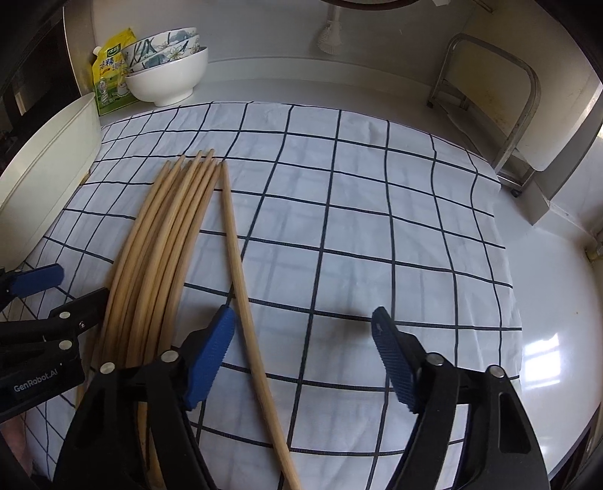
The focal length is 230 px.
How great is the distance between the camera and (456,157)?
179 mm

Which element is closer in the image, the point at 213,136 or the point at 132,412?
the point at 132,412

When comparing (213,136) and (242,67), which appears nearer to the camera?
(213,136)

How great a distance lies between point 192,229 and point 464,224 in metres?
0.216

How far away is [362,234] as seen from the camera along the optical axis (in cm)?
15.2

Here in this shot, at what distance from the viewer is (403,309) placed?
12.5 cm

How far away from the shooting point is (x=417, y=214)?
0.166 m

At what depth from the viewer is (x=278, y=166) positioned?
0.184 metres

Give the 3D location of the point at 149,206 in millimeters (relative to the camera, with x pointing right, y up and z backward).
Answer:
(-119, 32, -152)

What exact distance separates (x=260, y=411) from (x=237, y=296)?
0.064 metres

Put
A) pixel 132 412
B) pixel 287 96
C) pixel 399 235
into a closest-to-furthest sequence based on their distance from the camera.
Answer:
pixel 132 412 < pixel 399 235 < pixel 287 96

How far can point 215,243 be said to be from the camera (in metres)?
0.143

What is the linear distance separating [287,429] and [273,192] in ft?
0.501

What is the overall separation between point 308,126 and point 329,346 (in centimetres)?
18.5

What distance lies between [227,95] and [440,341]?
1.236ft

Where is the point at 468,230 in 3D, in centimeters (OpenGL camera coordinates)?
(14.4, 1.5, -16.3)

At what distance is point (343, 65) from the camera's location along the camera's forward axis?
296 millimetres

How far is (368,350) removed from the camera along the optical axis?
0.113 m

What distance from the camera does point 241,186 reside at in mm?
170

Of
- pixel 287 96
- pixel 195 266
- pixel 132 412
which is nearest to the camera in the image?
pixel 132 412

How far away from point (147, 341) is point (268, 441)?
8.4 centimetres

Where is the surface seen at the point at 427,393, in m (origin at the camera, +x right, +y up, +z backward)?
(0.040, -0.047, -0.054)

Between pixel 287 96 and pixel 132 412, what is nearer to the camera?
pixel 132 412
